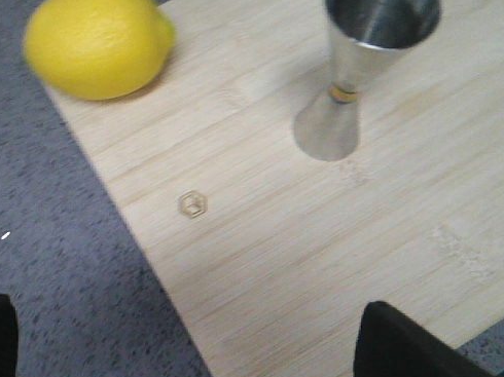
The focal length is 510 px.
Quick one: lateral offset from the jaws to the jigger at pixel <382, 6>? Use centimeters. right: 8.5
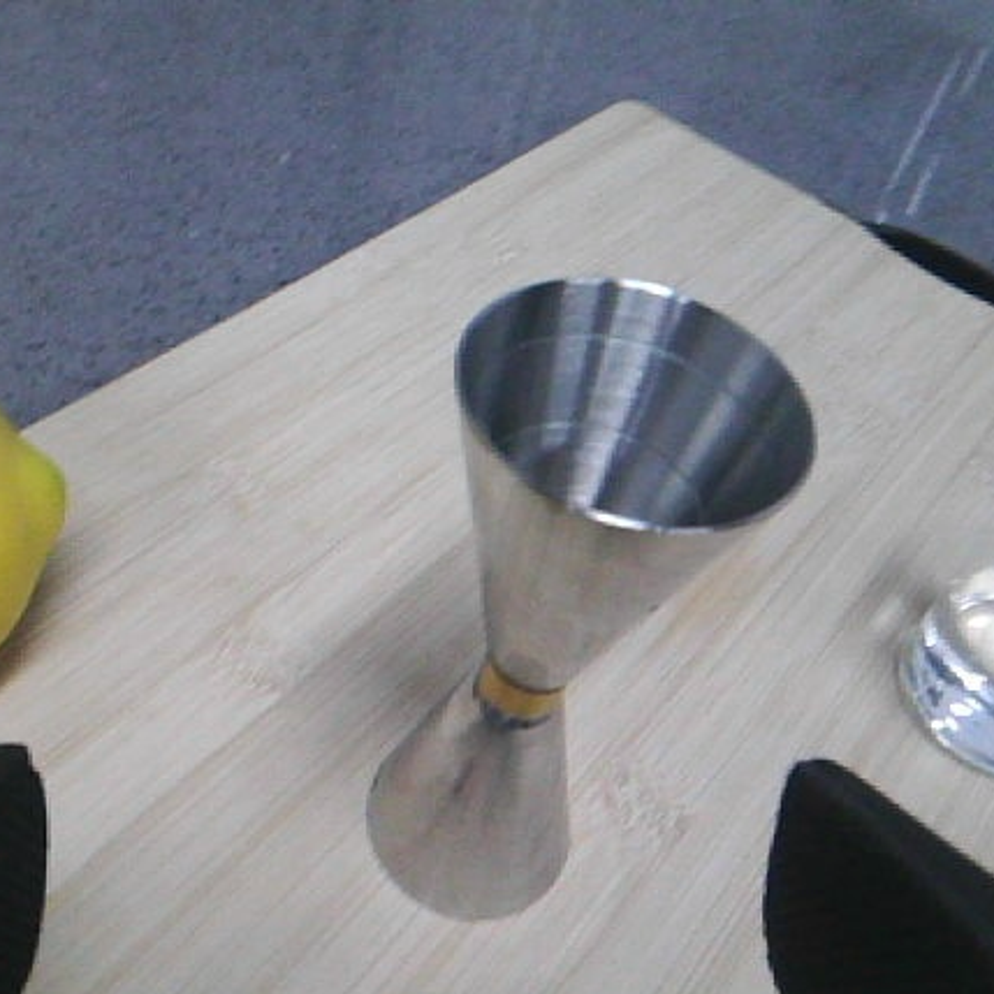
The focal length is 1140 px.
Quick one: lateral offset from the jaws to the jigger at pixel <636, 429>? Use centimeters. right: 3.2
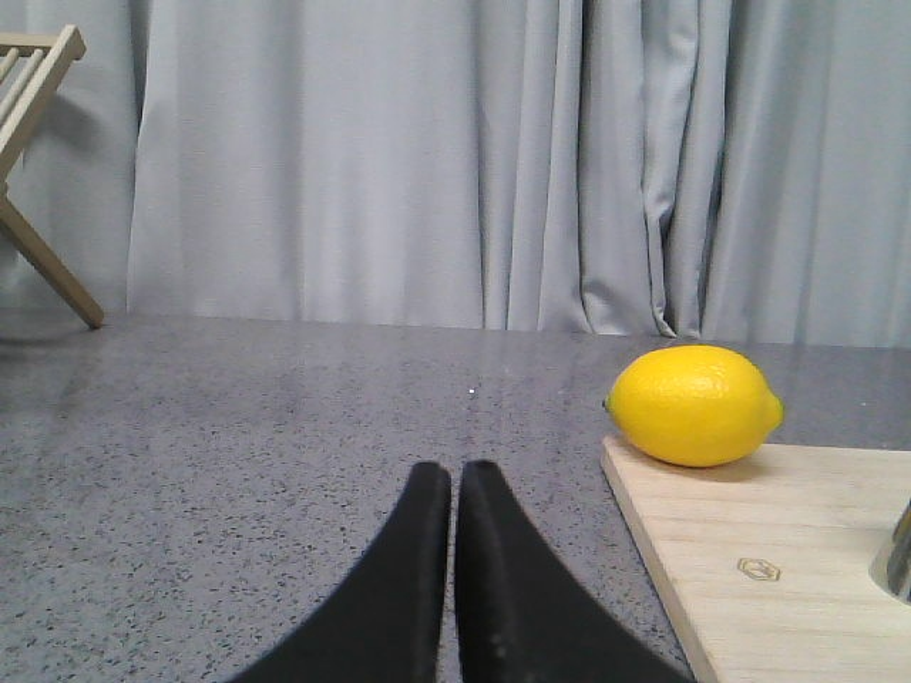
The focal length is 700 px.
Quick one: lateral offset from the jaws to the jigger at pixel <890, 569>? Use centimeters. right: 18.2
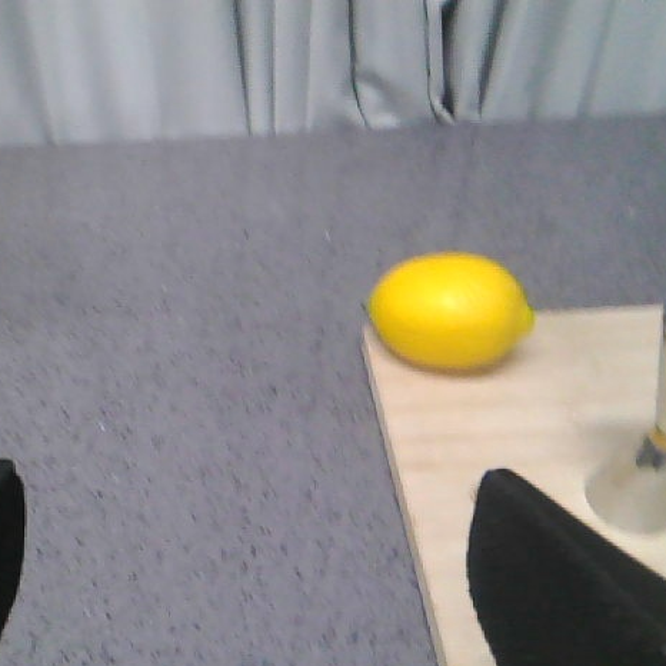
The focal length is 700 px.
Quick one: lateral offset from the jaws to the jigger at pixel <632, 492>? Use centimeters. right: 17.9
